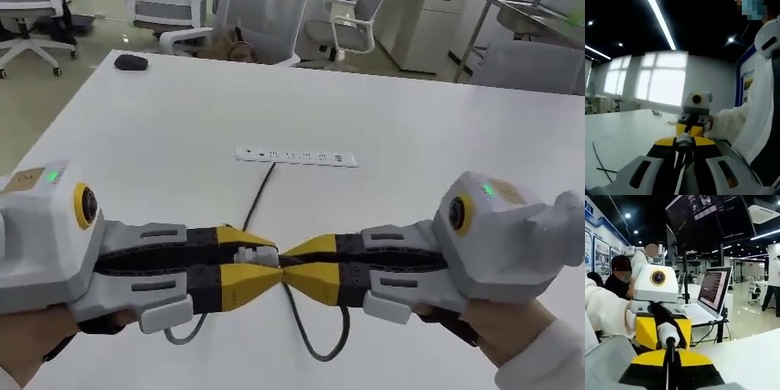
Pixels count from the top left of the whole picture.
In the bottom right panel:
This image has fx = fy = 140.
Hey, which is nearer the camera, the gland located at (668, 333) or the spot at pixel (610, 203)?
the gland located at (668, 333)

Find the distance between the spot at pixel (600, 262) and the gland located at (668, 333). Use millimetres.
2769 mm

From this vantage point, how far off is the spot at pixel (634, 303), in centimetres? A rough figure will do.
22 cm

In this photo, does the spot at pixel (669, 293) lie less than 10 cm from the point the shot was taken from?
no

